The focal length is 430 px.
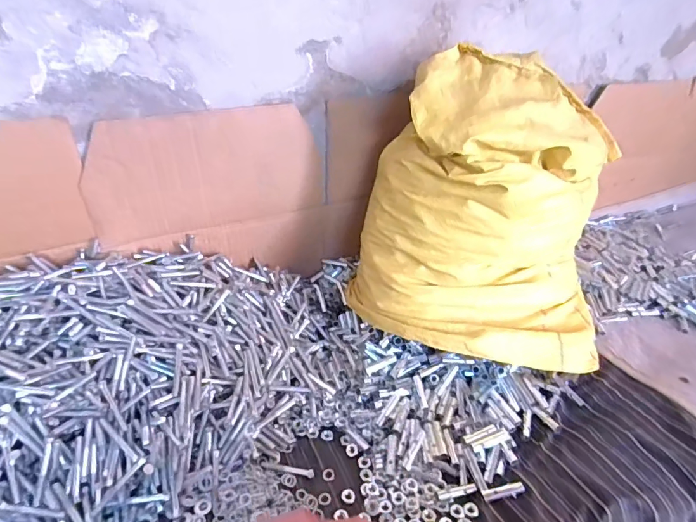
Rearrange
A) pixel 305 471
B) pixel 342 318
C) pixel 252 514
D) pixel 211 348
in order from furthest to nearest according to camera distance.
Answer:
pixel 342 318 → pixel 211 348 → pixel 305 471 → pixel 252 514

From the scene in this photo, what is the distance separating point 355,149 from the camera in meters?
0.65

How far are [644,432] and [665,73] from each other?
0.69 m

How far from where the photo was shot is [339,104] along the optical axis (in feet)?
1.97

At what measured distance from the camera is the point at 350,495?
436 mm

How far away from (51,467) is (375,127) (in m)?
0.56

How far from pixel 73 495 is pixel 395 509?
303mm

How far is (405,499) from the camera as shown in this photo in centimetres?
43.0

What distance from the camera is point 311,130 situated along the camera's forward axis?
1.978ft

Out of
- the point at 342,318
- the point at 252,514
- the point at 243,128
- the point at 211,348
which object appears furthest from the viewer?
the point at 342,318

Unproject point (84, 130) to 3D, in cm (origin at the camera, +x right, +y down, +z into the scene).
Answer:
(-30.0, -14.8, 49.0)

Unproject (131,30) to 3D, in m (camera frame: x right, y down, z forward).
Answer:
(-0.233, -0.247, 0.463)

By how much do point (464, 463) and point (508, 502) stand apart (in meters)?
0.05

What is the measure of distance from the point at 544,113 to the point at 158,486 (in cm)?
56.8

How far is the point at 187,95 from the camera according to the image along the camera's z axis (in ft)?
1.70

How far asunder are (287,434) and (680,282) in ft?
2.31

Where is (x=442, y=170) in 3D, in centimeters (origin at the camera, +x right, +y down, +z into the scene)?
(10.8, -10.4, 49.5)

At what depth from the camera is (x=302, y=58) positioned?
55.1cm

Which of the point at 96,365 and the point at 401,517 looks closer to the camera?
the point at 401,517

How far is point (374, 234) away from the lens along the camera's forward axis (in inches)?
22.81

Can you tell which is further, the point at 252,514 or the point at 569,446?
the point at 569,446

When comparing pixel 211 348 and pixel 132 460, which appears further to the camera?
pixel 211 348

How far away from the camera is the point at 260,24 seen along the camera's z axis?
20.18 inches
